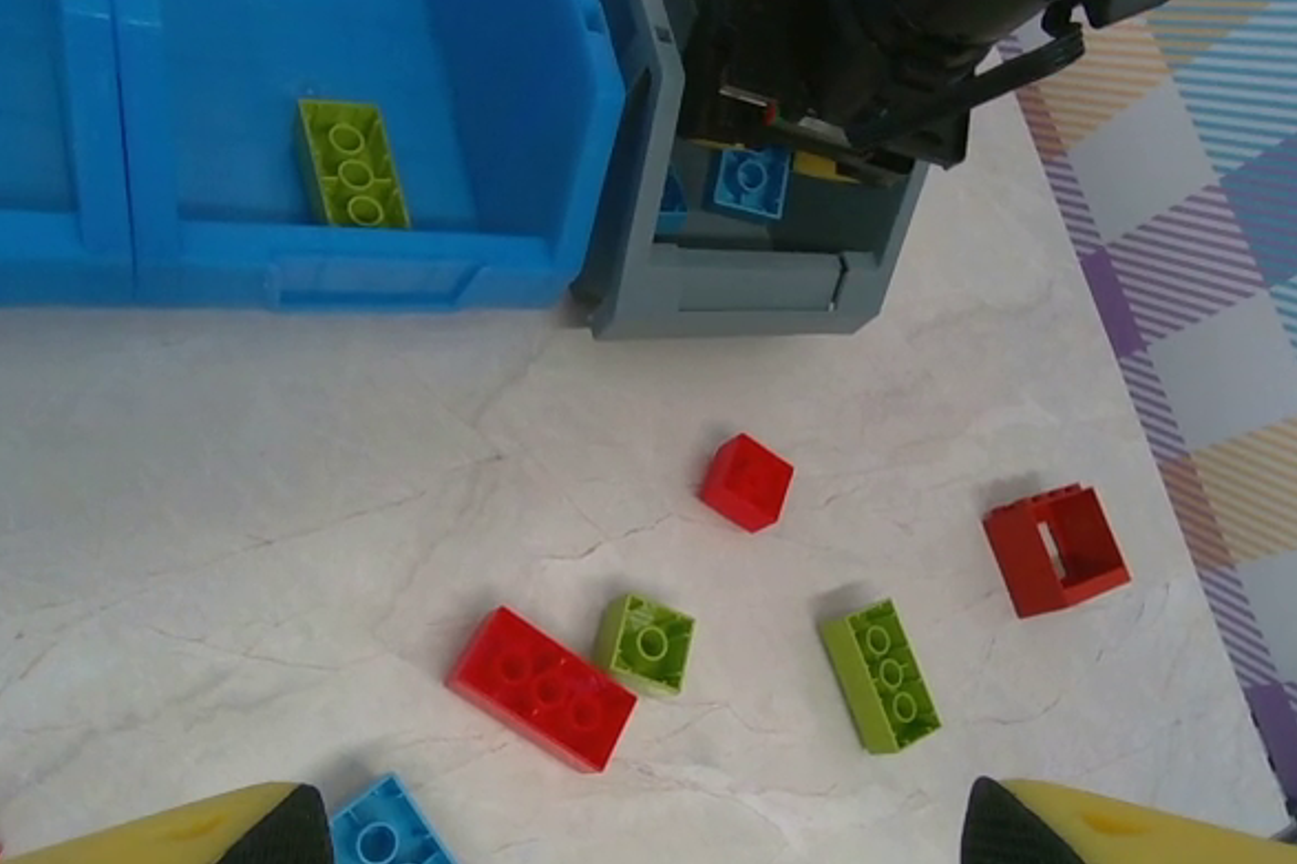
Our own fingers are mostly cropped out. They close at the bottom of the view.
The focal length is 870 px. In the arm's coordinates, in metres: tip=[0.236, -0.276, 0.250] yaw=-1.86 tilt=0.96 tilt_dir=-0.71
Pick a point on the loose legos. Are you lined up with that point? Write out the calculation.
Loose legos: pixel (542, 686)
Spot straight below the gripper: (285, 851)
Offset right in the image: about 0.078 m
Offset up in the image: about 0.056 m
Image right, in the arm's axes = (cos(yaw), sin(yaw)) = (cos(-1.86), sin(-1.86)) = (-0.285, -0.958)
Image up, in the arm's axes = (-sin(yaw), cos(yaw)) = (0.958, -0.285)
Move = offset right * image right + offset up * image up = 0.078 * (-0.285, -0.958) + 0.056 * (0.958, -0.285) = (0.031, -0.091) m
New position = tip + move = (0.236, -0.276) + (0.031, -0.091) = (0.267, -0.367) m
Length of the move = sqrt(0.031^2 + (-0.091)^2) = 0.096 m
Lined up (within 0.02 m)? 0.096 >= 0.02, so no
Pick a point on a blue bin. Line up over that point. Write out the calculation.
Blue bin: pixel (34, 266)
Spot straight below the gripper: (285, 851)
Offset right in the image: about -0.099 m
Offset up in the image: about 0.156 m
Image right, in the arm's axes = (cos(yaw), sin(yaw)) = (cos(-1.86), sin(-1.86)) = (-0.285, -0.958)
Image up, in the arm's axes = (-sin(yaw), cos(yaw)) = (0.958, -0.285)
Move = offset right * image right + offset up * image up = -0.099 * (-0.285, -0.958) + 0.156 * (0.958, -0.285) = (0.178, 0.050) m
New position = tip + move = (0.236, -0.276) + (0.178, 0.050) = (0.414, -0.226) m
Length of the move = sqrt(0.178^2 + 0.050^2) = 0.185 m
Lined up already (within 0.02 m)? 0.185 >= 0.02, so no
